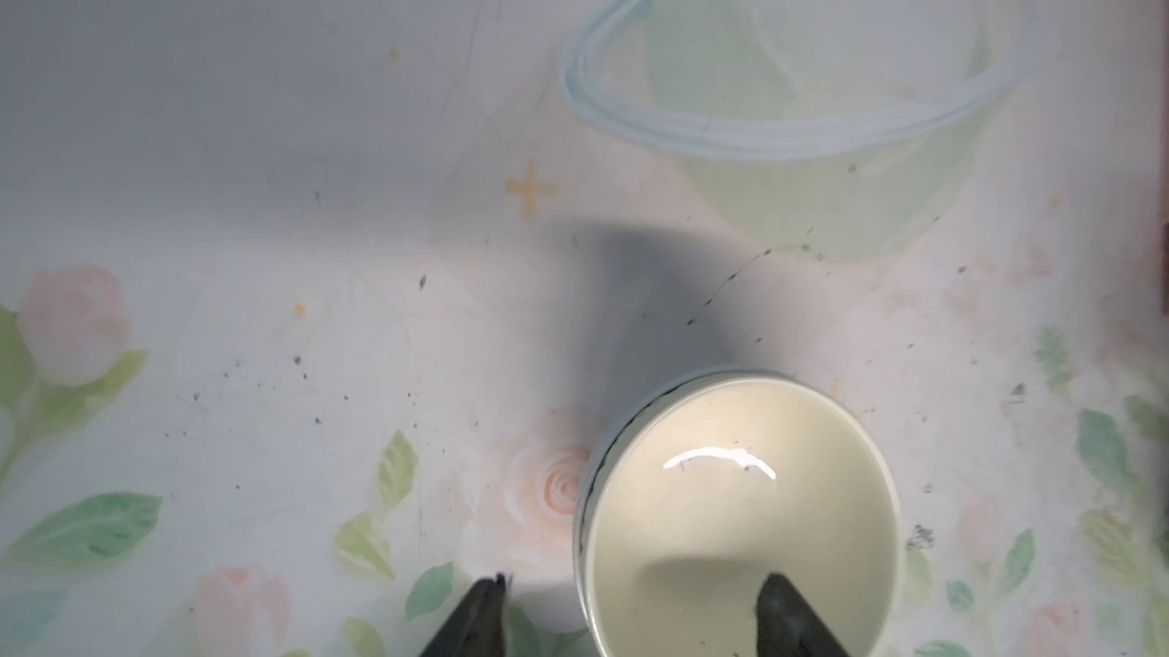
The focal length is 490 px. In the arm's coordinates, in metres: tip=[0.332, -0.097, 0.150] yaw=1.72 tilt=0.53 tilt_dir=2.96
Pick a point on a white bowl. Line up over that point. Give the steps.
White bowl: pixel (741, 485)
Spot straight below the gripper: (574, 427)
Offset right in the picture ≈ 0.077 m
Offset up in the picture ≈ -0.026 m
Picture right, in the arm's axes = (cos(yaw), sin(yaw)) = (cos(1.72), sin(1.72)) = (-0.149, 0.989)
Picture up, in the arm's axes = (-sin(yaw), cos(yaw)) = (-0.989, -0.149)
Move = offset right * picture right + offset up * picture up = 0.077 * (-0.149, 0.989) + (-0.026) * (-0.989, -0.149) = (0.014, 0.080) m
Target = tip + move = (0.332, -0.097) + (0.014, 0.080) = (0.346, -0.017) m
Distance to move = sqrt(0.014^2 + 0.080^2) = 0.081 m
Lined up already (within 0.02 m)? 0.081 >= 0.02, so no
